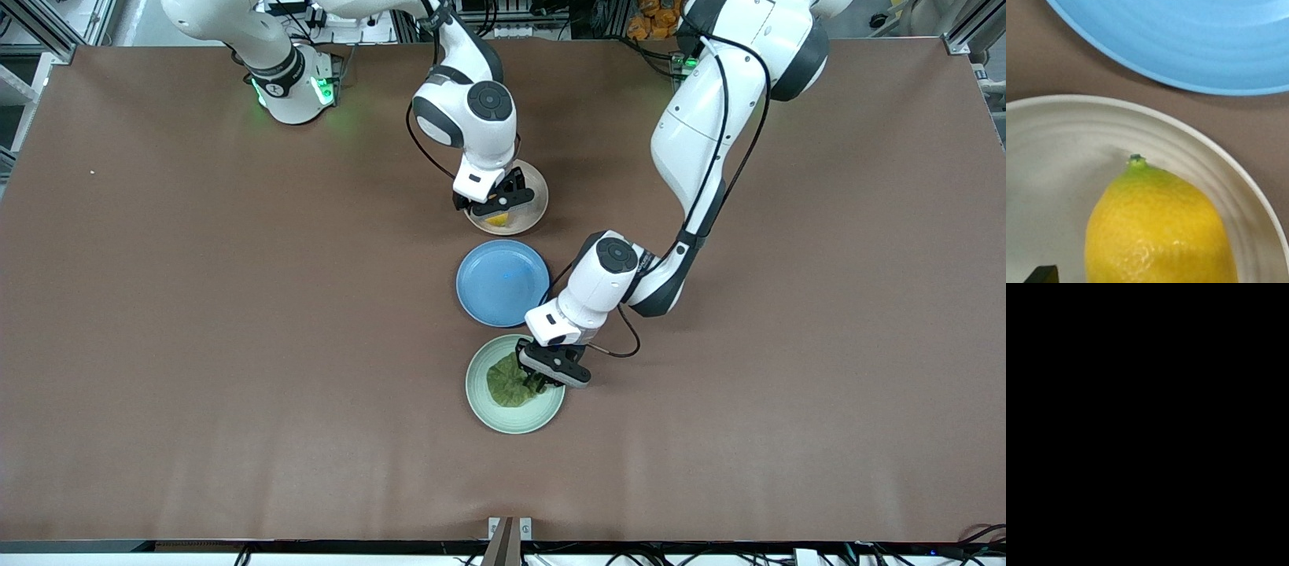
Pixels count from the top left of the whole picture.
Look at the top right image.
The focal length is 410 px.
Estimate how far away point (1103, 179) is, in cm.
19.4
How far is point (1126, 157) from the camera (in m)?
0.187
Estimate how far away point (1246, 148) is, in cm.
20.0
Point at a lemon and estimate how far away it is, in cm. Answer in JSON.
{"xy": [1161, 270], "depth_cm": 14.6}
